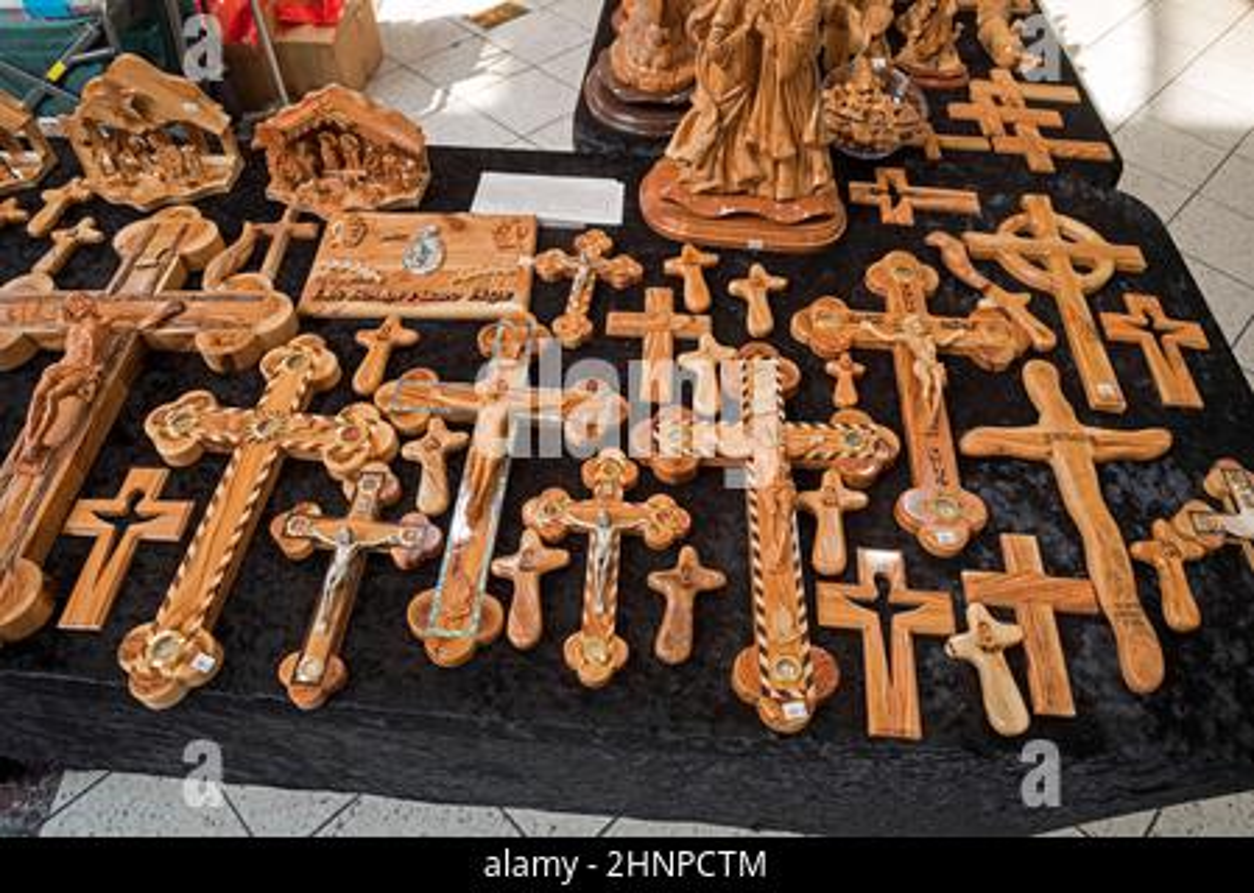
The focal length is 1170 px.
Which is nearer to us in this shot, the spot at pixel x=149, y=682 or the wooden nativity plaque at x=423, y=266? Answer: The spot at pixel x=149, y=682.
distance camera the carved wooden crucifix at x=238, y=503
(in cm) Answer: Approx. 80 centimeters.
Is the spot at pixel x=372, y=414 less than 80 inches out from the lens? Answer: Yes.
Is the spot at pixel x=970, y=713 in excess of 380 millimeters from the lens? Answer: Yes.
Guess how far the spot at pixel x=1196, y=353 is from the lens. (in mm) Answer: Approx. 924 millimeters.
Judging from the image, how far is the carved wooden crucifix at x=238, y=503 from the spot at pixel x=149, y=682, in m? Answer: Approx. 0.13 meters.
